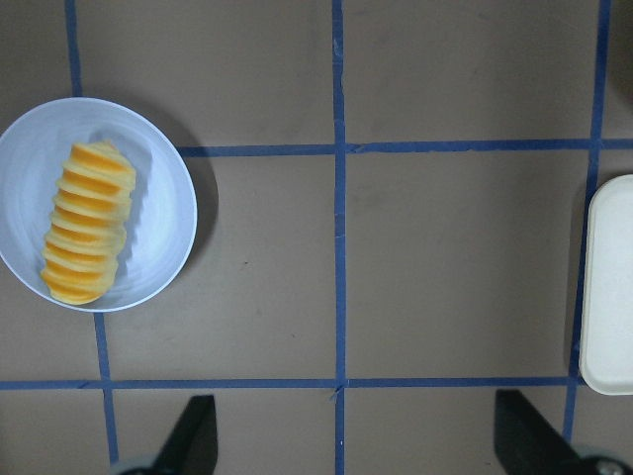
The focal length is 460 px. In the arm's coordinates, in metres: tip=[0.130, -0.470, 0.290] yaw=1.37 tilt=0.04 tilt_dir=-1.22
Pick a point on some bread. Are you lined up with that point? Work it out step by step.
Bread: pixel (87, 223)
Spot straight below the gripper: (341, 262)
Offset right in the picture ≈ -0.224 m
Offset up in the picture ≈ 0.046 m
Picture right, in the arm's axes = (cos(yaw), sin(yaw)) = (cos(1.37), sin(1.37)) = (0.199, 0.980)
Picture up, in the arm's axes = (-sin(yaw), cos(yaw)) = (-0.980, 0.199)
Move = offset right × picture right + offset up × picture up = -0.224 × (0.199, 0.980) + 0.046 × (-0.980, 0.199) = (-0.090, -0.210) m
New position = tip + move = (0.130, -0.470) + (-0.090, -0.210) = (0.040, -0.680) m
Distance to move = √((-0.090)² + (-0.210)²) = 0.228 m
Lined up (within 0.02 m)? 0.228 ≥ 0.02, so no
